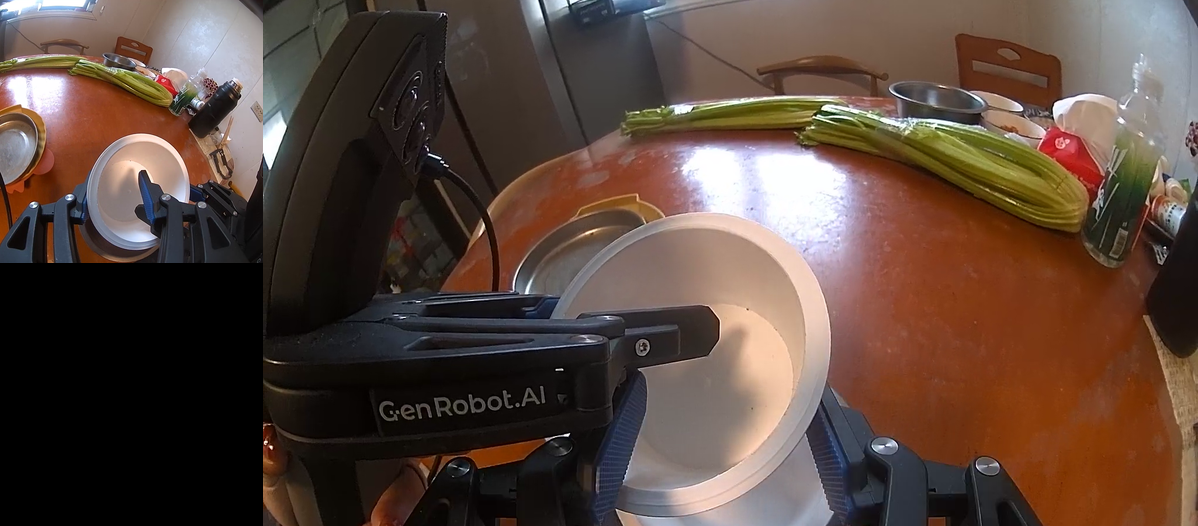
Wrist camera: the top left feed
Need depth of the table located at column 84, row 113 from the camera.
About 290 mm
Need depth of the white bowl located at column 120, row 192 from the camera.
About 127 mm
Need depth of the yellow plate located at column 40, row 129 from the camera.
About 166 mm
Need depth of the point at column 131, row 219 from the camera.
About 115 mm
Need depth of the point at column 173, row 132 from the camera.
About 406 mm
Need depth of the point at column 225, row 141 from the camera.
About 517 mm
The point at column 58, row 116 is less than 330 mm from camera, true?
Yes
